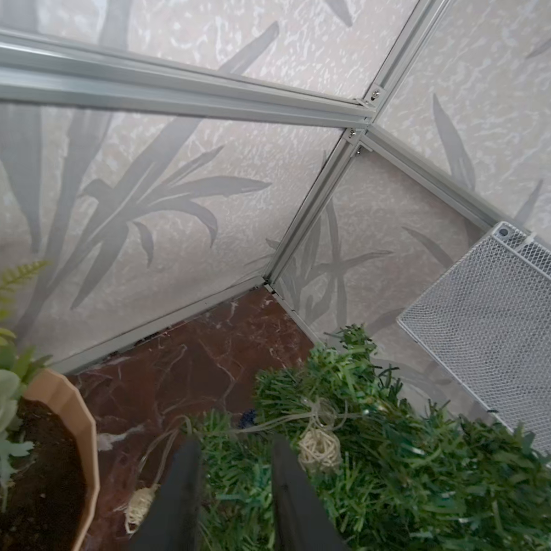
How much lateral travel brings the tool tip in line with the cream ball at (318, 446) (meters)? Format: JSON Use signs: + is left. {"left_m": -0.055}
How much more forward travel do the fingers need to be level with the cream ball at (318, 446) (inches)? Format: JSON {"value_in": 2.9}
